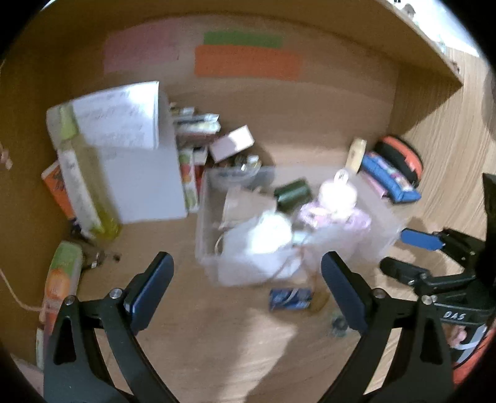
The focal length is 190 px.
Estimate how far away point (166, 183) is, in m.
0.261
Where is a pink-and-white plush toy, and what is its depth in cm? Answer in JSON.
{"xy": [336, 198], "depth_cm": 24.6}
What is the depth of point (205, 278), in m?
0.219
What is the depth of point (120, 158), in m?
0.220
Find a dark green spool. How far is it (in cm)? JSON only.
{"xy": [293, 192], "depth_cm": 28.6}
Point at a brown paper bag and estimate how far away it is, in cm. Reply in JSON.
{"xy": [245, 201], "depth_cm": 24.2}
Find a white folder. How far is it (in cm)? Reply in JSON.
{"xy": [139, 174], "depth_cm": 24.1}
